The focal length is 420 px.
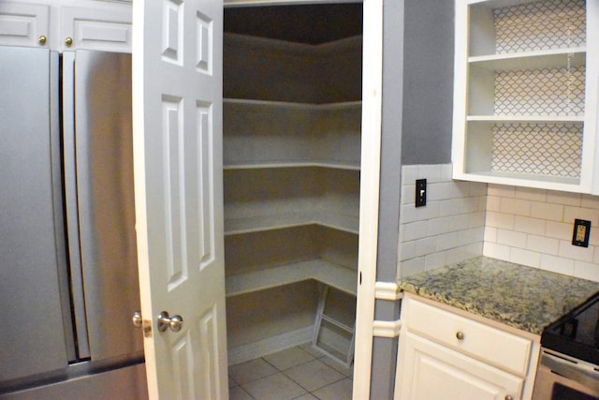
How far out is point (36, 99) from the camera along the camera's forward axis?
1.57 metres

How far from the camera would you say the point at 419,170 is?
1820mm

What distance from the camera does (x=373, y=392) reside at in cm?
190

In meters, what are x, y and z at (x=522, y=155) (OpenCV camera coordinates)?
(1.07, -0.21, 2.02)

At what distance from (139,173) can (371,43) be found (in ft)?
3.38

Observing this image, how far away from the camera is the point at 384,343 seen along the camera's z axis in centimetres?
185

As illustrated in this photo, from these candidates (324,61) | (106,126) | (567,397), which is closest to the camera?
(567,397)

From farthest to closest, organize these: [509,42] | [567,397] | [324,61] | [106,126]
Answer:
[324,61], [509,42], [106,126], [567,397]

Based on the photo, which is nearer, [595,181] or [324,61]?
[595,181]

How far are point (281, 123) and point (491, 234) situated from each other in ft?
5.35

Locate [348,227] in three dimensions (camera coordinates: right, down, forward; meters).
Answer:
(0.33, 0.18, 2.84)

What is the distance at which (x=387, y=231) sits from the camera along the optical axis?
5.84ft

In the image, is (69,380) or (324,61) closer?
(69,380)

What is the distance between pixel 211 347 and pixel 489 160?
1.60 metres

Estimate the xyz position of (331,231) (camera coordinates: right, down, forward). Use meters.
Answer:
(0.25, 0.24, 3.25)

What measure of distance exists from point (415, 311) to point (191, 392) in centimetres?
96

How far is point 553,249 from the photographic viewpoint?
6.45 feet

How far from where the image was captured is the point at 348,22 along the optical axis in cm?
263

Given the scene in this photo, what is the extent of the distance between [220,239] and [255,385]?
1352 millimetres

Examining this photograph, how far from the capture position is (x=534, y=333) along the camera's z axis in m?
1.42

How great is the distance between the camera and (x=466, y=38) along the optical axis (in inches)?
73.9

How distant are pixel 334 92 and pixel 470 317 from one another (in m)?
2.05
